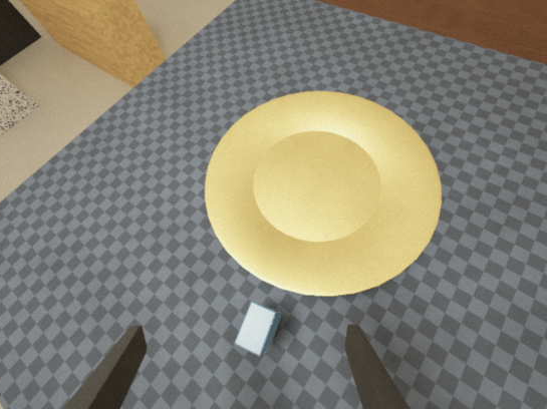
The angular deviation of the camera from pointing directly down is 24 degrees.
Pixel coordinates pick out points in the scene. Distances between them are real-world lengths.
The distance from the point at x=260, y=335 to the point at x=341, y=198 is 6.0 inches.
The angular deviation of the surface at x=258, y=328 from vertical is 90 degrees.
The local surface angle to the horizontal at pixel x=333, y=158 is 0 degrees.
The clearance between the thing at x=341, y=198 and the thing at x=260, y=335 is 0.7 inches.
